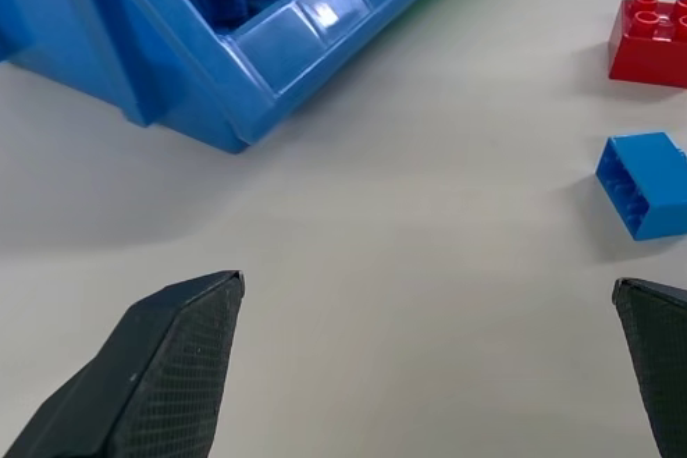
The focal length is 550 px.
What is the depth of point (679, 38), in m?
0.208
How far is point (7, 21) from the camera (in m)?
0.211
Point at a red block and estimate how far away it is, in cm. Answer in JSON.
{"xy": [659, 42], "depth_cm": 20.8}
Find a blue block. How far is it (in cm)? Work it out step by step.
Position in the image: (657, 191)
Edges: (625, 135), (684, 234)
Apparent size = √((684 - 625)² + (234 - 135)²) = 115 px
Real size ≈ 3.6 cm
Distance = focal length × real size / apparent size = 550 × 3.6 / 115 = 17.2 cm
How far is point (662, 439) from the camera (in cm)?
8.5
